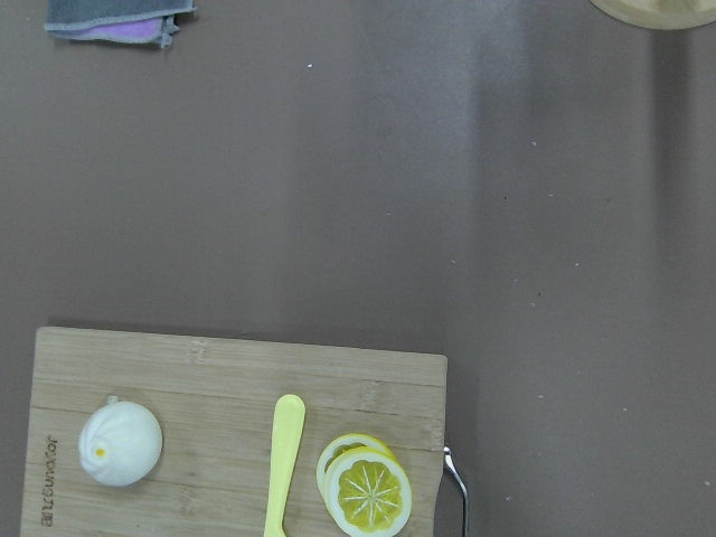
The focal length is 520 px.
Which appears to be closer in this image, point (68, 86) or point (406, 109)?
point (406, 109)

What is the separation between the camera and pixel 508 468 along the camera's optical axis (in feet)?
1.201

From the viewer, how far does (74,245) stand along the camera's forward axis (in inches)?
17.26

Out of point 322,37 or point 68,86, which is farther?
point 68,86

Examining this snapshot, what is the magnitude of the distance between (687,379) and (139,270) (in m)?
0.417

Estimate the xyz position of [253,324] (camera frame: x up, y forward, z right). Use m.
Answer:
(-0.046, 0.406, -0.083)

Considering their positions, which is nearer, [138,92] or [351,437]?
[351,437]

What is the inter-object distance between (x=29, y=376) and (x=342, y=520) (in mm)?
293

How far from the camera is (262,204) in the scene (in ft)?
1.347

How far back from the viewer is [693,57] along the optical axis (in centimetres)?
36.0

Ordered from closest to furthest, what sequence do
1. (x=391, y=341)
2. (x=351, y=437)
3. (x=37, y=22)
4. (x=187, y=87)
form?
(x=351, y=437) → (x=391, y=341) → (x=187, y=87) → (x=37, y=22)

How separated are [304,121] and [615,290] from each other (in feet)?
0.859

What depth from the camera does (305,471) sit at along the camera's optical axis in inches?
14.65

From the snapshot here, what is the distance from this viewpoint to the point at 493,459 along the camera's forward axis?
36.8 cm

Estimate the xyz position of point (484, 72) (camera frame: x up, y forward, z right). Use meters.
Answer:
(0.145, 0.385, 0.093)

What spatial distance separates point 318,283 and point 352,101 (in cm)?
14.4

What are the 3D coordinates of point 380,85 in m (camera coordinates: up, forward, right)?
(0.140, 0.399, 0.017)

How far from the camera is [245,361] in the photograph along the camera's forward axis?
0.387 metres

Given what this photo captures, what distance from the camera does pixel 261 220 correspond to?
410mm

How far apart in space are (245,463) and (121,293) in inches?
6.83

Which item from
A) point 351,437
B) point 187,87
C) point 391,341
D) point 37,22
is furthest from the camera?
point 37,22

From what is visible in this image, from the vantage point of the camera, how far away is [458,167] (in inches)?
15.14

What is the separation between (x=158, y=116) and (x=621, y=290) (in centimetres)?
38.4
